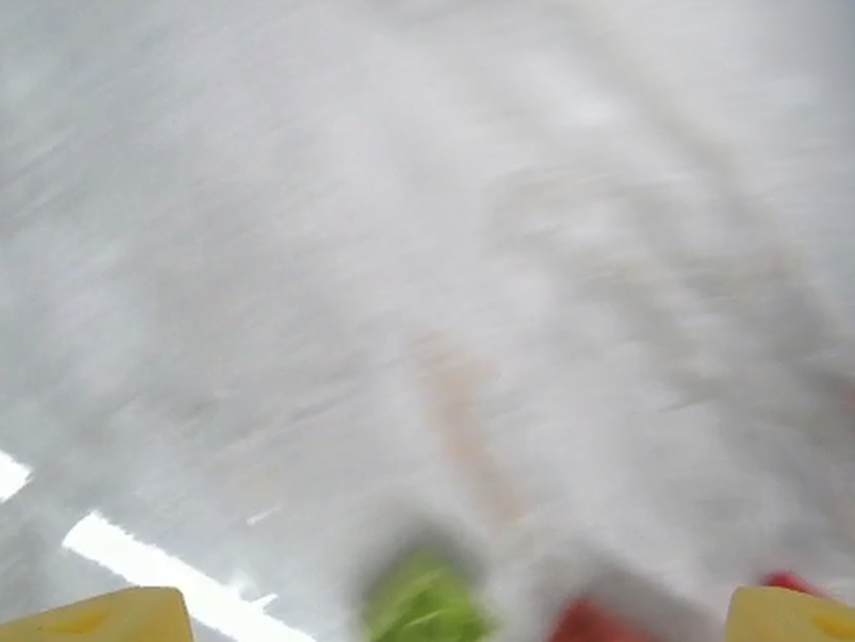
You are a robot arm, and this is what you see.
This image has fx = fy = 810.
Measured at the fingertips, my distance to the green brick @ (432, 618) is 6.6 inches.
